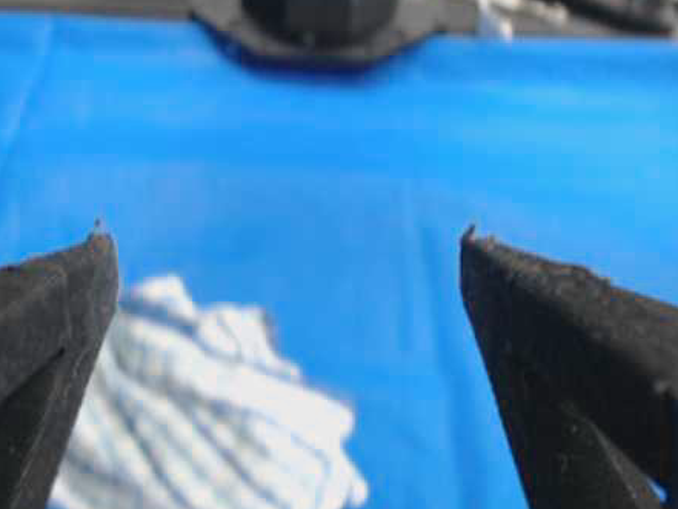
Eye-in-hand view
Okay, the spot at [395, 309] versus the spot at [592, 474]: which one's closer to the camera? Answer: The spot at [592, 474].
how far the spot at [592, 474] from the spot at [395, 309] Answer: 42.2 cm.
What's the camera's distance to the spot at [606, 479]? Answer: 13.1 cm.
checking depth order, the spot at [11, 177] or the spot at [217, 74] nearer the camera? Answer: The spot at [11, 177].
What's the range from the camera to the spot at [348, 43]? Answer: 74.3 cm.
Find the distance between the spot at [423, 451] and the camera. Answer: 47.5 cm.
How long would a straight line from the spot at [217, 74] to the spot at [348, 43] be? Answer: 10.2 cm.
